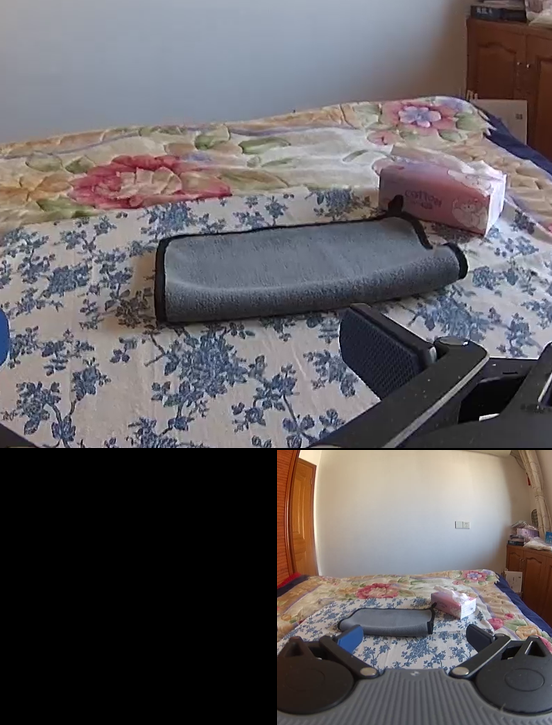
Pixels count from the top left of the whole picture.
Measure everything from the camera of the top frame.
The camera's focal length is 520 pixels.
1. Is pixel (174, 277) nearer than 24 cm to the camera or not? Return a boolean.
false
2. Tell me the distance from the viewpoint to the pink tissue box at (444, 198). Answer in centimeters.
62.1 cm
3. Which of these is closer to the viewer: the grey towel at (302, 271) or the blue-flowered cloth at (187, 375)?
the blue-flowered cloth
4. Please determine how far apart pixel (149, 319) and the pink tissue box at (444, 198) are. Answer in centimeters.
38.4 cm
5. Compute the depth of pixel (236, 124) in camera coordinates. Answer in centimeters.
109.4 cm
